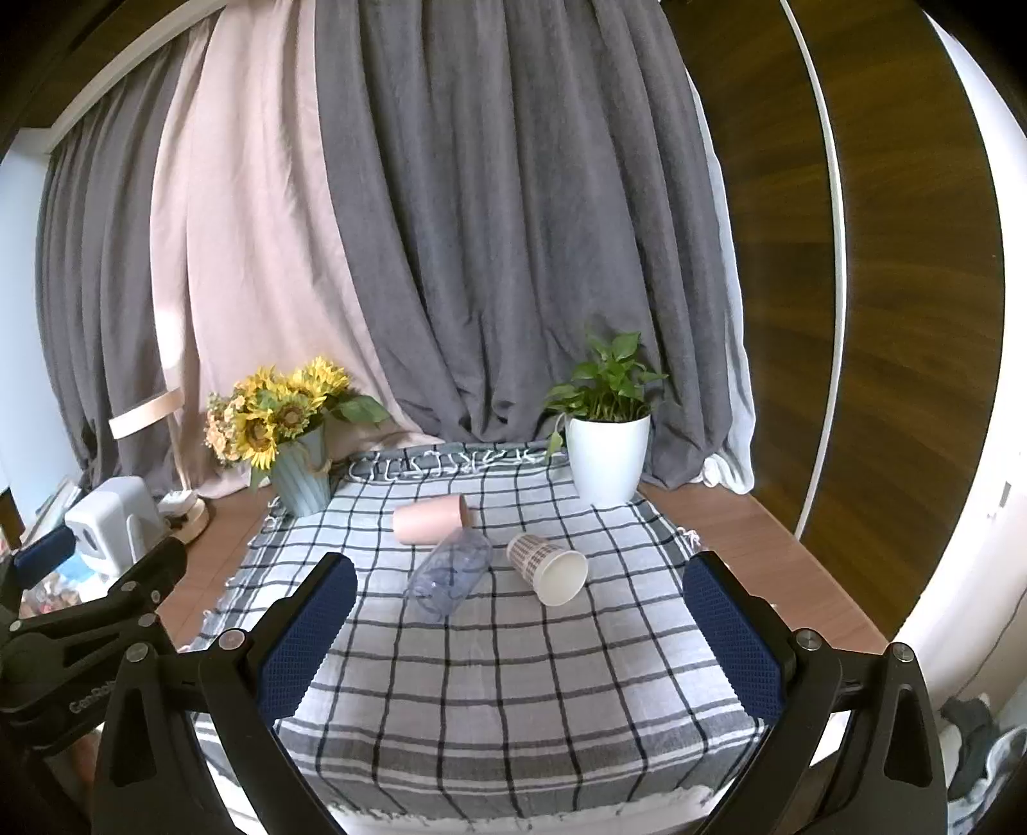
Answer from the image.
> Checking: how far is the sunflower vase located at (302,479) from the pink cup located at (428,518)?
a: 0.157 metres b: 0.269 metres c: 0.458 metres
b
> What's the depth of the pink cup located at (428,518) in this frame?
a: 0.372 metres b: 0.548 metres
b
> Is the patterned paper cup located at (549,566) nearer the camera than the white plant pot located at (606,458), or is it the reverse?
a: the patterned paper cup b: the white plant pot
a
> From the camera, how far is the checked cloth located at (488,680)?
a: 0.353 metres b: 0.208 metres c: 0.597 metres
a
> Let me know the depth of the sunflower vase located at (302,479).
a: 0.623 metres b: 0.906 metres
a
